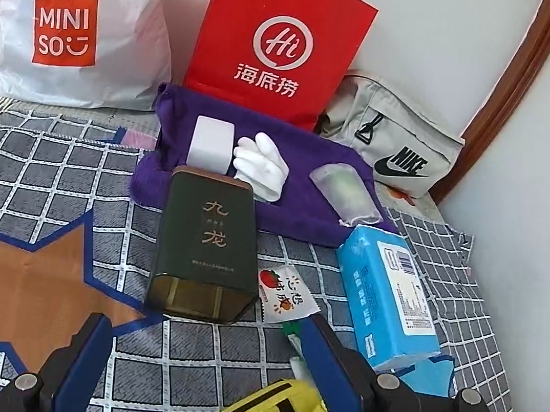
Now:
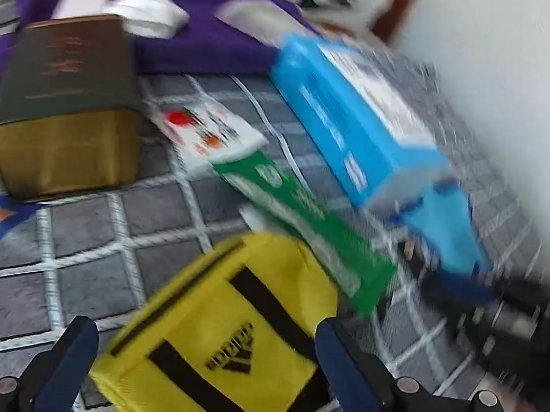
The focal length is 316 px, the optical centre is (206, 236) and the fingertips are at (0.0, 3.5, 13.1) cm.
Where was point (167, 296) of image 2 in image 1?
[242, 404]
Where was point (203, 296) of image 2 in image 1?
[262, 409]
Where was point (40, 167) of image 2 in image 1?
[170, 290]
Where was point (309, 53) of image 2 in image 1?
[368, 246]
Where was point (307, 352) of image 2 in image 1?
out of view
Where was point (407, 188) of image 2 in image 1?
[402, 363]
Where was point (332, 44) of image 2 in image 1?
[389, 233]
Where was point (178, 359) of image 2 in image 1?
out of view
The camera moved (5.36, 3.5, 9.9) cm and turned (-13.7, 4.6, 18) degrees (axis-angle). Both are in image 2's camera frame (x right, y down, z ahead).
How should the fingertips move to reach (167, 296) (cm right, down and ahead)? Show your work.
Match in image 1: (242, 404)
Lens distortion: too large to triangulate
Estimated depth ≈ 13.1 cm
Right of the camera = (x − centre x) × depth / focal length = (167 − 206) × 13.1 / 316 = -1.6 cm
Down from the camera = (y − centre y) × depth / focal length = (296 − 236) × 13.1 / 316 = 2.5 cm
From the fingertips = (right, down, depth) − fingertips = (-1.6, 2.5, 13.1) − (0.0, 3.5, 13.1) = (-1.6, -1.0, 0.0) cm
Would the fingertips close on that exact spot? yes
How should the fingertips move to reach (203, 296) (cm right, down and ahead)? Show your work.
Match in image 1: (262, 409)
Lens distortion: too large to triangulate
Estimated depth ≈ 13.1 cm
Right of the camera = (x − centre x) × depth / focal length = (203 − 206) × 13.1 / 316 = -0.1 cm
Down from the camera = (y − centre y) × depth / focal length = (296 − 236) × 13.1 / 316 = 2.5 cm
From the fingertips = (right, down, depth) − fingertips = (-0.1, 2.5, 13.1) − (0.0, 3.5, 13.1) = (-0.1, -1.0, 0.0) cm
Would the fingertips close on that exact spot? yes
